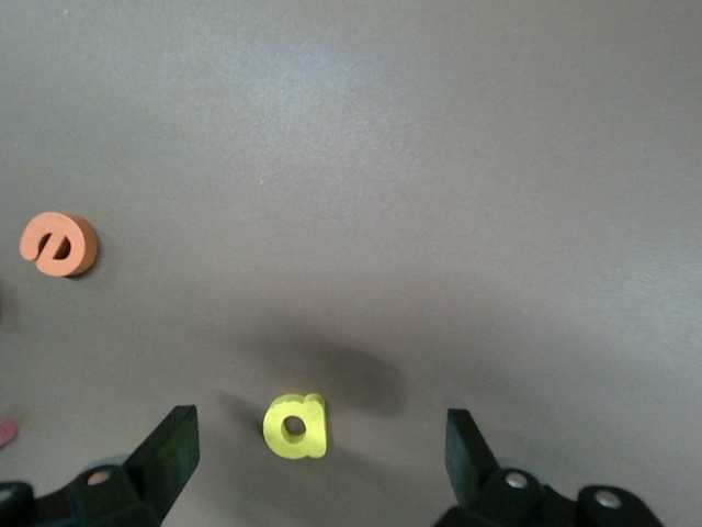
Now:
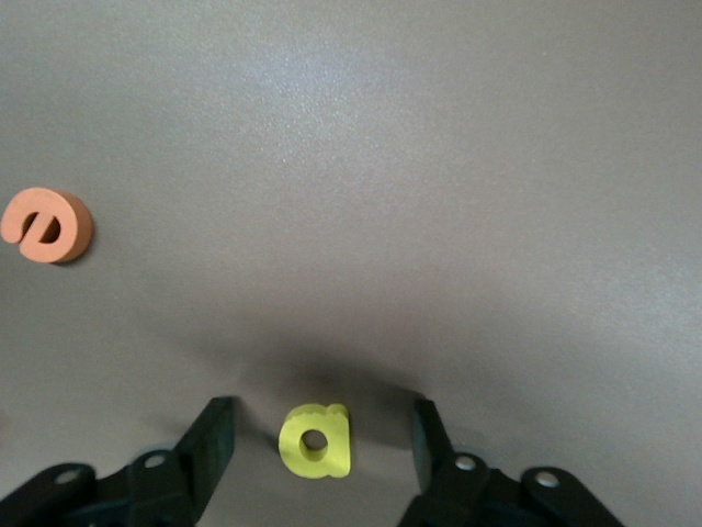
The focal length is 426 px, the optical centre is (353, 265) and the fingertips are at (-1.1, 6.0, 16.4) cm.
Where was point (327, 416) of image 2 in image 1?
[304, 404]
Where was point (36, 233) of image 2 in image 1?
[50, 251]
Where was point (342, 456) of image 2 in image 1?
[319, 438]
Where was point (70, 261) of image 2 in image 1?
[79, 275]
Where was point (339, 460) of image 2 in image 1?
[316, 442]
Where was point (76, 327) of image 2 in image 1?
[85, 332]
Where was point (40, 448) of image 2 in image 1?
[56, 438]
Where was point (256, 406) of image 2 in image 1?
[243, 396]
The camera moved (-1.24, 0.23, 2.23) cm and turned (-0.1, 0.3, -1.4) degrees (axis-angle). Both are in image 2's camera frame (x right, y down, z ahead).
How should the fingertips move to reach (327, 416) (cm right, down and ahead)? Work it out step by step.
Same point in image 1: (304, 404)
Lens distortion: small
With the camera's turn undone = (304, 404) rotated by (0.1, -0.3, 1.4) degrees = (298, 402)
Shift in x = 298 − 327 = -29 px
Pixels from centre = 298 − 353 = -55 px
Depth = (focal length × move right − pixels from centre × move ahead) ÷ shift = (426 × (-1.24) − (-55) × 2.23) ÷ (-29) = (-528.24 − (-122.65)) ÷ (-29) = -405.59 ÷ (-29) = 14.0 cm
Right of the camera = (x − centre x) × depth ÷ focal length = (327 − 353) × 14.0 ÷ 426 = -0.9 cm
Down from the camera = (y − centre y) × depth ÷ focal length = (416 − 265) × 14.0 ÷ 426 = 5.0 cm
Offset = (right, down, depth) − fingertips = (-0.9, 5.0, 14.0) − (-1.1, 6.0, 16.4) = (0.2, -1.0, -2.4) cm
Is that point where the fingertips would close? maybe
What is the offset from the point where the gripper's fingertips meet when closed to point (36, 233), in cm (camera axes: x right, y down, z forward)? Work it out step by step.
Same point in image 1: (50, 251)
Lens distortion: small
With the camera's turn undone = (50, 251) rotated by (0.1, -0.3, 1.4) degrees = (47, 243)
Shift in x = 47 − 36 = 11 px
Pixels from centre = 47 − 353 = -306 px
Depth = (focal length × move right − pixels from centre × move ahead) ÷ shift = (426 × (-1.24) − (-306) × 2.23) ÷ 11 = (-528.24 − (-682.38)) ÷ 11 = 154.14 ÷ 11 = 14.0 cm
Right of the camera ≈ -10.6 cm
Down from the camera ≈ -1.1 cm
Offset = (right, down, depth) − fingertips = (-10.6, -1.1, 14.0) − (-1.1, 6.0, 16.4) = (-9.5, -7.1, -2.4) cm
Is that point where the fingertips would close? no
